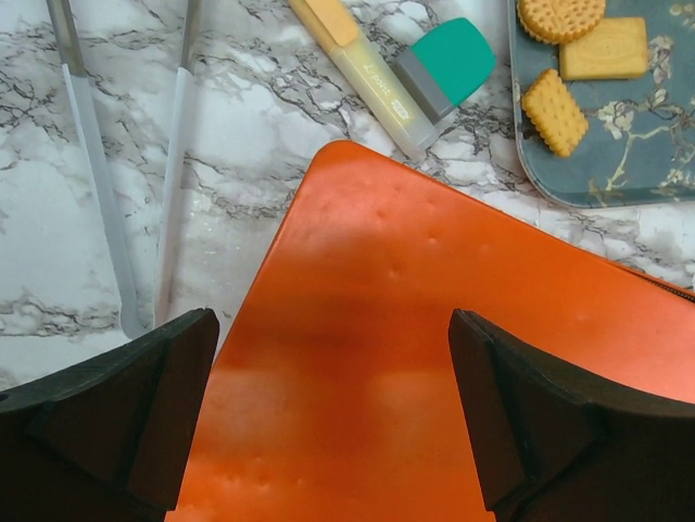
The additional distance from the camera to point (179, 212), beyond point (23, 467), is 18.6 cm.
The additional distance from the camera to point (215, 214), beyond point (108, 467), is 16.8 cm.
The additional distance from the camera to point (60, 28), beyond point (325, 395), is 5.5 cm.
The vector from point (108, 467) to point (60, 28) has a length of 24.1 cm.
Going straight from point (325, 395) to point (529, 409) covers 9.7 cm.
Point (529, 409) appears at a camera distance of 8.6 cm.
